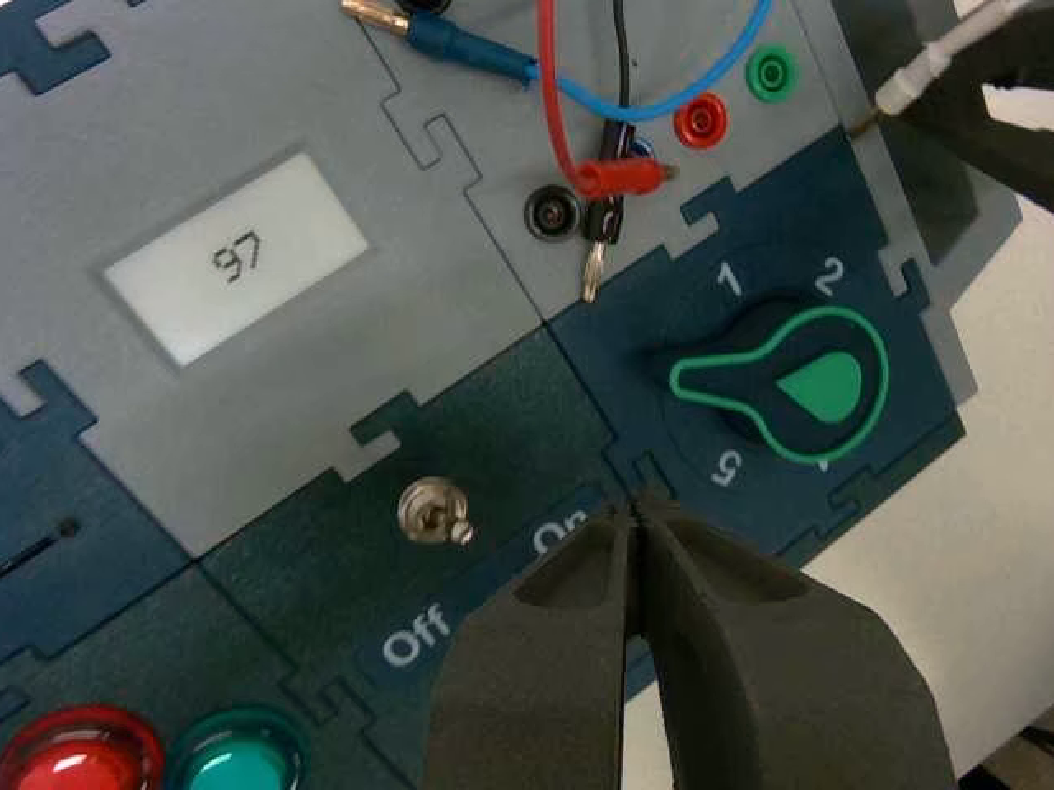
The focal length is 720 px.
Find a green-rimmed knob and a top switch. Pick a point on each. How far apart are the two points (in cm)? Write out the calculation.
Green-rimmed knob: at (789, 382), depth ≈ 18.4 cm
Top switch: at (433, 512), depth ≈ 18.0 cm
Difference in the image plane ≈ 9.6 cm
Depth difference = 18.4 - 18.0 = 0.4 cm
Straight-line distance = √(difference in the image plane² + depth difference²) = √(9.6² + 0.4²) = 9.6 cm
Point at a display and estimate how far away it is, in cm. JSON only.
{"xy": [236, 260], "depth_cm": 15.7}
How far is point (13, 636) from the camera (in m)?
0.157
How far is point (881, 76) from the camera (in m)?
0.199
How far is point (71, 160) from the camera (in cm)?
14.3
